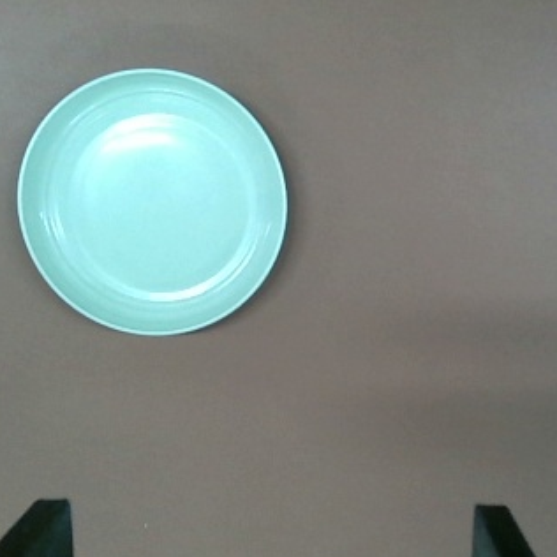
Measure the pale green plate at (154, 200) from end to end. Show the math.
Physical size ≈ 20.0 cm
Edge pixels: (18, 202), (288, 202)
Size in pixels = 288 − 18 = 270 px
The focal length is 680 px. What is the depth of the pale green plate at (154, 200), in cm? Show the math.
Depth = focal length × physical size / size in pixels = 680 × 20.0 / 270 = 50.4 cm
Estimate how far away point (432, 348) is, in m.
0.57
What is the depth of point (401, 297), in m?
0.56
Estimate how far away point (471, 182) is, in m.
0.55
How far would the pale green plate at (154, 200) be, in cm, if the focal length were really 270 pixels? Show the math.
Depth = focal length × physical size / size in pixels = 270 × 20.0 / 270 = 20.0 cm
